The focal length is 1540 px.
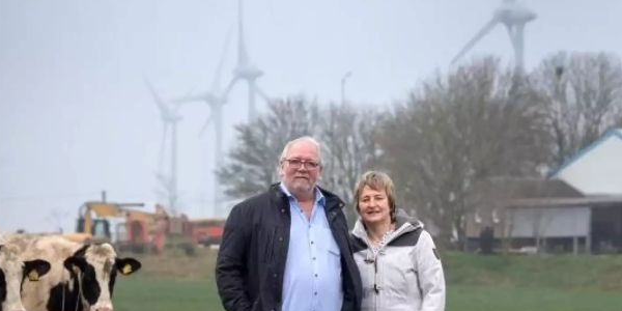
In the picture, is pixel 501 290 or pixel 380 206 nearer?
pixel 380 206

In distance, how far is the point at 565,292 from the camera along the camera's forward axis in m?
66.5

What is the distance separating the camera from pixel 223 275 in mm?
9425

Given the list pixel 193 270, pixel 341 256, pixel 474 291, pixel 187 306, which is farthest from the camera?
pixel 193 270

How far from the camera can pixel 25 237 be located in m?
17.6

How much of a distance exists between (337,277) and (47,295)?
7.60m

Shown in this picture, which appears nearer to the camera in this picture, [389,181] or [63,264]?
[389,181]

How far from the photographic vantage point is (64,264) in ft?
54.1

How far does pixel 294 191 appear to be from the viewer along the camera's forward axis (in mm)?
9493

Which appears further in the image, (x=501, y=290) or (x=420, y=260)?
(x=501, y=290)

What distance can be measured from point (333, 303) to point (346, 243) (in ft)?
1.25

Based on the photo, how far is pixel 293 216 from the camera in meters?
9.50

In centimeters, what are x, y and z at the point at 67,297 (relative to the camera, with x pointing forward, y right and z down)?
(1640, -258, 150)

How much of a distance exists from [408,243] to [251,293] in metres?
1.03

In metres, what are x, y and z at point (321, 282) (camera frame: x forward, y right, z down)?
(9.31, 0.07, 0.77)

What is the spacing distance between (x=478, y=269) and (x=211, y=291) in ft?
60.3

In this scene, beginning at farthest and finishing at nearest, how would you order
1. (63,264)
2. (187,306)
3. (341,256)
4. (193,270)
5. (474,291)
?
(193,270) > (474,291) > (187,306) > (63,264) > (341,256)

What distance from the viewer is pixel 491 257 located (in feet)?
252

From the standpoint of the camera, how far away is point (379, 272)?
31.2 feet

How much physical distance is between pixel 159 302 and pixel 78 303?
36.1m

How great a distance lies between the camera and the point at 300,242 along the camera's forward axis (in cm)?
940

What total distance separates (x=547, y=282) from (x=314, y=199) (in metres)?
64.6

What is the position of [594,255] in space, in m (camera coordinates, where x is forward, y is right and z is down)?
(76.66, 14.07, 4.96)
